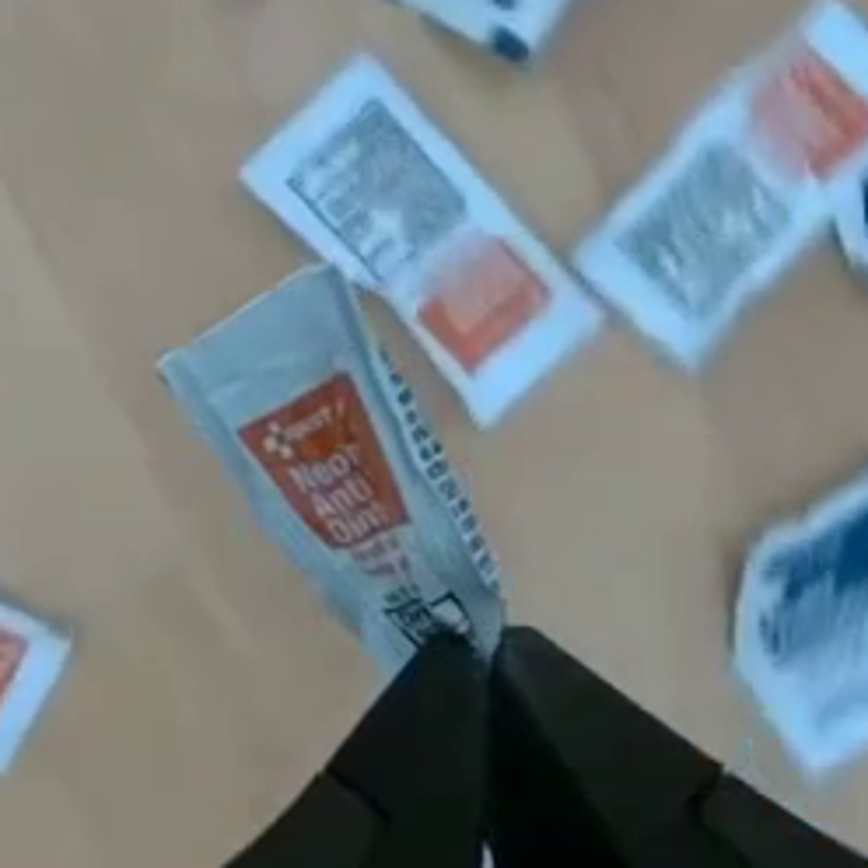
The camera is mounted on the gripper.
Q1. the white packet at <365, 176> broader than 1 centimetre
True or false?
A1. True.

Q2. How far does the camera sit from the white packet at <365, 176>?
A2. 20.0 centimetres or so.

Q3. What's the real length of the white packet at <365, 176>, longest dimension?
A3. That's around 6.3 centimetres.

